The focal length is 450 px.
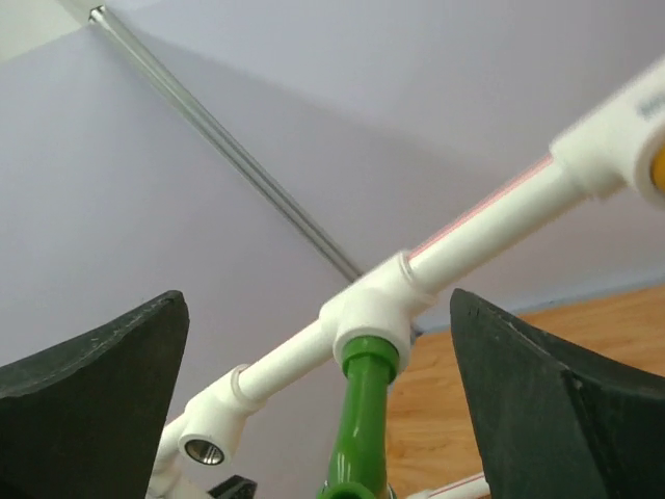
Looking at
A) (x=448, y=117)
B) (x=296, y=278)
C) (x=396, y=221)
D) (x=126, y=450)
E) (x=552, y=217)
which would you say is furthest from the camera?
(x=296, y=278)

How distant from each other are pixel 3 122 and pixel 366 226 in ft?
2.162

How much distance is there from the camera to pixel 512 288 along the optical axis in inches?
31.64

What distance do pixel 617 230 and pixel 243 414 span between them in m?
0.589

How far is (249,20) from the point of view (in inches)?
27.96

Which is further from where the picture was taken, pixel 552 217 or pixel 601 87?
pixel 601 87

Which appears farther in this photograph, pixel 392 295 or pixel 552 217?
pixel 392 295

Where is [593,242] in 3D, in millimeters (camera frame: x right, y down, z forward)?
(387, -10, 667)

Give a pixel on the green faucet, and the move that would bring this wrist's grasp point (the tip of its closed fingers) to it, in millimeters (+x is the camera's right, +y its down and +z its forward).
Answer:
(363,417), offset (23, 50, 30)

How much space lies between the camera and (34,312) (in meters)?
0.660

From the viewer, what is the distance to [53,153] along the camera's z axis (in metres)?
0.745

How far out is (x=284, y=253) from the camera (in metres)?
0.937

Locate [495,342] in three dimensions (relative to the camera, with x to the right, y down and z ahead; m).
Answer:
(0.040, 0.023, 0.112)

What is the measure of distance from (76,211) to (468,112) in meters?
0.647

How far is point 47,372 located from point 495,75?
0.619 m

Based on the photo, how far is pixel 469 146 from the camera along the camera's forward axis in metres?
0.665

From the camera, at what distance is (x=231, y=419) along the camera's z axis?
0.294 m

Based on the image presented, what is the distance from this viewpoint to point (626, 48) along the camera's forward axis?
493 mm
